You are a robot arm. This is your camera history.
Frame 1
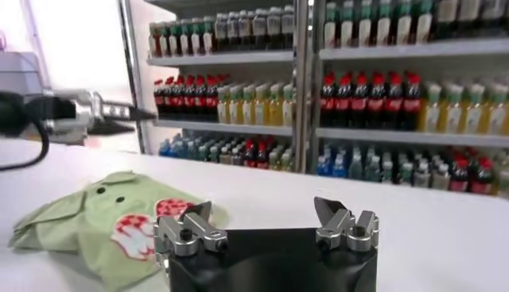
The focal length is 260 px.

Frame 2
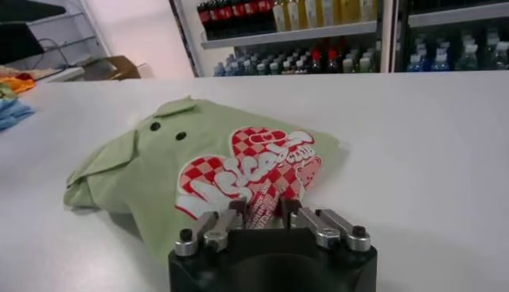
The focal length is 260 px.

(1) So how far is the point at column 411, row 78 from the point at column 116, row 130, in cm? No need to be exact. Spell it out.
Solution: fifty-one centimetres
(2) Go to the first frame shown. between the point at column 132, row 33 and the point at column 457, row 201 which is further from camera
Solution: the point at column 132, row 33
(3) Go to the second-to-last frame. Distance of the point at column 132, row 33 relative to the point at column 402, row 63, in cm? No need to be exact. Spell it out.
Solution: two hundred centimetres
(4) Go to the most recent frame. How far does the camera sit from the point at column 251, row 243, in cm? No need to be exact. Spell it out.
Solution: sixteen centimetres
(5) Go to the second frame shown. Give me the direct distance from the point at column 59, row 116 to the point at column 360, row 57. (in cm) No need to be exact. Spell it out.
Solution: one hundred fourteen centimetres
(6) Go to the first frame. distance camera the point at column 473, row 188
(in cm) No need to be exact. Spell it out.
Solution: one hundred eight centimetres
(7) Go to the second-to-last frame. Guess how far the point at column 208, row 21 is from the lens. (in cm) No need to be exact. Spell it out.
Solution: one hundred thirty-five centimetres
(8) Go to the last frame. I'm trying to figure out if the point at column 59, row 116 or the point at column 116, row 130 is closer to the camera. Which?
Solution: the point at column 116, row 130
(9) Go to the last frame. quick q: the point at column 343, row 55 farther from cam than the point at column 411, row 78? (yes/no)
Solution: yes
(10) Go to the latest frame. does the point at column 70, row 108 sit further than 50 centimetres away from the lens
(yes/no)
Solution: yes
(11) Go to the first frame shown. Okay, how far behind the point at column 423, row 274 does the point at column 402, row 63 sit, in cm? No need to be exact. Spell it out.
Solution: one hundred centimetres
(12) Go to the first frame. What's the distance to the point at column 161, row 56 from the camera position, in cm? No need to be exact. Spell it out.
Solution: one hundred fifty-one centimetres
